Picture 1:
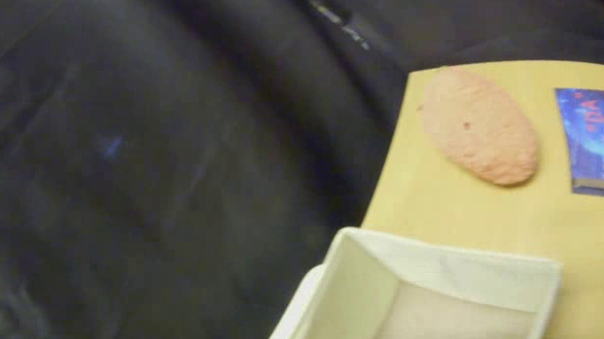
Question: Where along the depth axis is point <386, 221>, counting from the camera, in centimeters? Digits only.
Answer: 47.9

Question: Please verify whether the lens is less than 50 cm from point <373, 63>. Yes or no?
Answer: No

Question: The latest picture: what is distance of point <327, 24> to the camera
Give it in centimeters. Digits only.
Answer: 70.5

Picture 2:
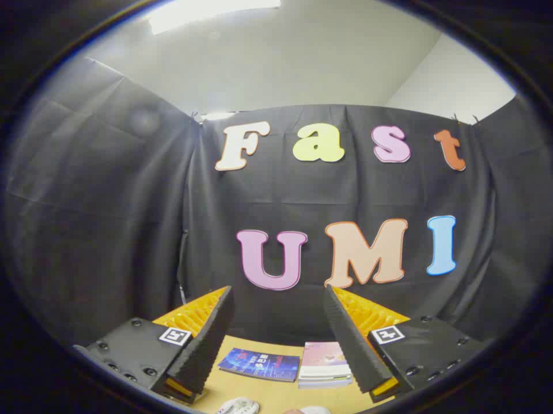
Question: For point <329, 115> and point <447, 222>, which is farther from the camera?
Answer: point <329, 115>

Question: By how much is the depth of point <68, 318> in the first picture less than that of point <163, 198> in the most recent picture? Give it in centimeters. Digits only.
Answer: 59.6

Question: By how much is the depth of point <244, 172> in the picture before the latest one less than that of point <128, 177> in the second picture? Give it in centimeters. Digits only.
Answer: 13.7

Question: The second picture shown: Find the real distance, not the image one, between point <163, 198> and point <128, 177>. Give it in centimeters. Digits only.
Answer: 25.9

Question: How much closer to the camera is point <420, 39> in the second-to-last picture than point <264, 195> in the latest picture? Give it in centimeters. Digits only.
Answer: 26.0

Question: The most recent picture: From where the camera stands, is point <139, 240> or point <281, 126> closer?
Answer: point <139, 240>

